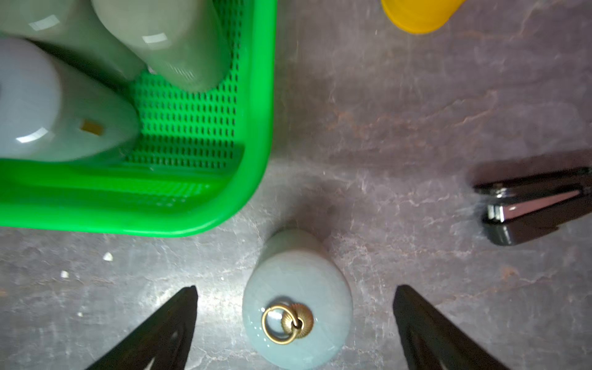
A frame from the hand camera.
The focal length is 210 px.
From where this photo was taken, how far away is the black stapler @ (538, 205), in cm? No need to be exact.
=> 22 centimetres.
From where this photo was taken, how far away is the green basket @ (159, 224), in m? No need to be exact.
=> 0.14 metres.
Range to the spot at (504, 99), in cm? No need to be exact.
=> 25 centimetres.
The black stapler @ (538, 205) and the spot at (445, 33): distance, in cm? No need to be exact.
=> 21 centimetres.
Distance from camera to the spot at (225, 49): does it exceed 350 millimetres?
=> No.
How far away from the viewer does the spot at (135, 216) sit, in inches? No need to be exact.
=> 5 inches.
